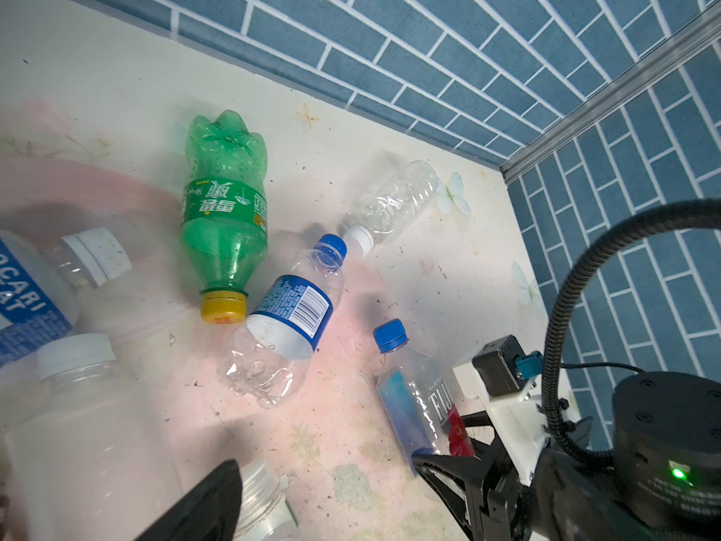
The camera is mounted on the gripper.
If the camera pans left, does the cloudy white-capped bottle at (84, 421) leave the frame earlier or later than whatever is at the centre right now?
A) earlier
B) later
B) later
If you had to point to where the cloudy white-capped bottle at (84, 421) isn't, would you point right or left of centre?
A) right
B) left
A) right
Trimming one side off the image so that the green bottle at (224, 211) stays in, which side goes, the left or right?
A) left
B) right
B) right
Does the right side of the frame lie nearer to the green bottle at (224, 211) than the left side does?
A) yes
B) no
B) no
